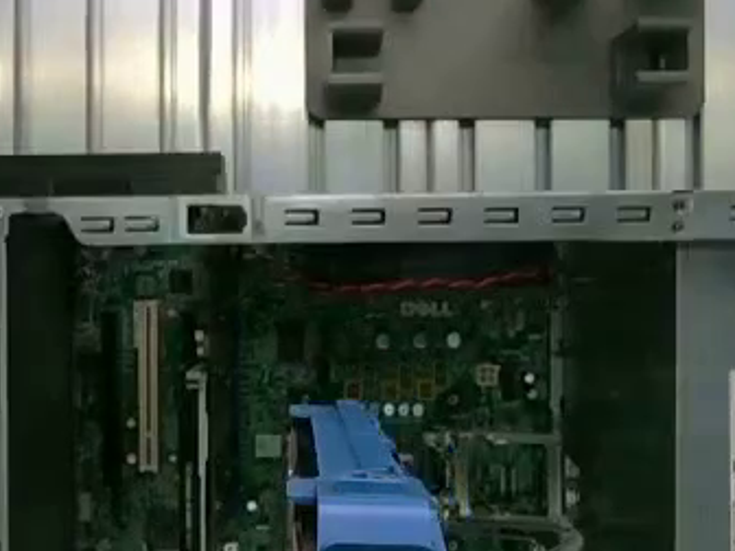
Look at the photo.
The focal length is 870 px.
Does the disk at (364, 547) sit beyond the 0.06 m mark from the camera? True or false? true
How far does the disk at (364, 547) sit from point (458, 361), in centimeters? The real-world distance between point (458, 361) and the disk at (364, 547) is approximately 32.5 cm.
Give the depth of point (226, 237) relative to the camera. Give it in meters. The distance between the lens and point (226, 237) is 0.287 m.
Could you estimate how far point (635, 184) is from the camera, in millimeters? Relative to the camera, point (635, 184) sits at a depth of 470 mm.
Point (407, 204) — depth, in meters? The distance between the lens and point (407, 204) is 0.290 m.
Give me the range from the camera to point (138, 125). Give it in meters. The range from the camera to point (138, 125) is 0.460 m.
